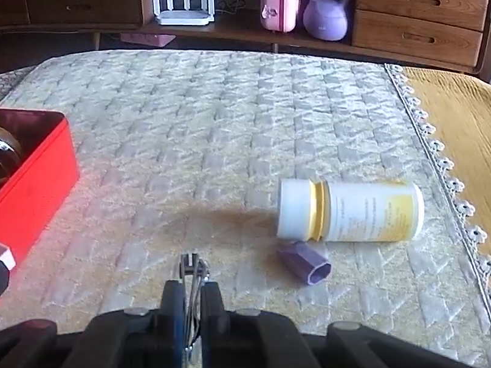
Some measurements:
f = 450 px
Tell me if the bottle at (x=315, y=211) is wider than 0.02 metres. Write 1 for yes and 0 for no.
1

Distance, the bottle at (x=315, y=211) to the small purple hexagonal cap at (x=304, y=260)? [metres] A rough figure will do.
0.04 metres

